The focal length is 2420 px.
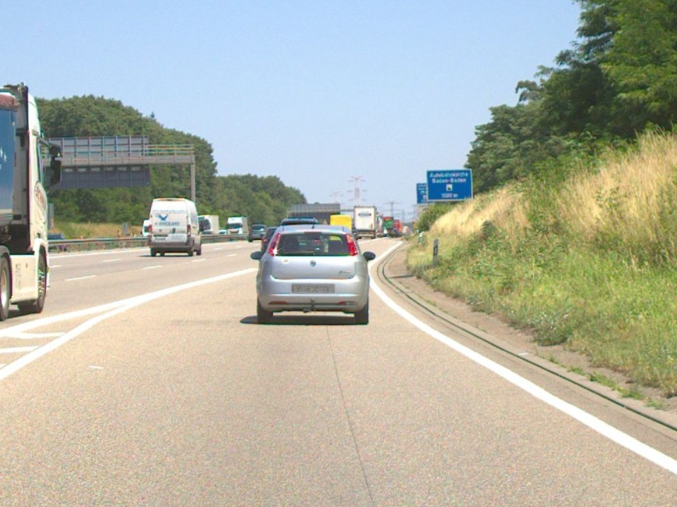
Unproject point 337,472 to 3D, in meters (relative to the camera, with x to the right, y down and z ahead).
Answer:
(-0.01, 1.25, 13.92)

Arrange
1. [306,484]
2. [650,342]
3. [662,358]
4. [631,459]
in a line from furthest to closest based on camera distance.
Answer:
1. [650,342]
2. [662,358]
3. [631,459]
4. [306,484]

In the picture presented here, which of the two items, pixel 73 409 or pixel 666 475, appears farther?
pixel 73 409

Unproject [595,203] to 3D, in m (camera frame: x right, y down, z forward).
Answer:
(4.77, -0.93, 44.81)

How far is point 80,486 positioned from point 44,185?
25.7 meters

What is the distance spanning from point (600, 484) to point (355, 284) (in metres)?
20.9

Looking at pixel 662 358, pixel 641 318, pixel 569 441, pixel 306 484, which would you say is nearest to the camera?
pixel 306 484

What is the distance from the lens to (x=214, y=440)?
51.4 feet

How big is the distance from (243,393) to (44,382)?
193cm

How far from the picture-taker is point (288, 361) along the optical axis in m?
23.5

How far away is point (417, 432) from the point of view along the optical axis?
16322 millimetres

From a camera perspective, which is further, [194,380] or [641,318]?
[641,318]

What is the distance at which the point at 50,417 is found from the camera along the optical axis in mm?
17352

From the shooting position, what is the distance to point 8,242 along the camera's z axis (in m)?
35.2

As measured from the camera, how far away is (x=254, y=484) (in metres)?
13.2

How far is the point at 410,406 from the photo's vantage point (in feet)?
60.3

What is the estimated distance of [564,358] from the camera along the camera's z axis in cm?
2440

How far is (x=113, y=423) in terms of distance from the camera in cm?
1665

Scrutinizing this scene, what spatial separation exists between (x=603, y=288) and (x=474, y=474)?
17.1 m

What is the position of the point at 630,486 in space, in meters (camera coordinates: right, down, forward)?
(1.60, 1.27, 13.25)

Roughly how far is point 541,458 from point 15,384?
6853mm

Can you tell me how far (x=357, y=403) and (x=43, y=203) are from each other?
67.5ft
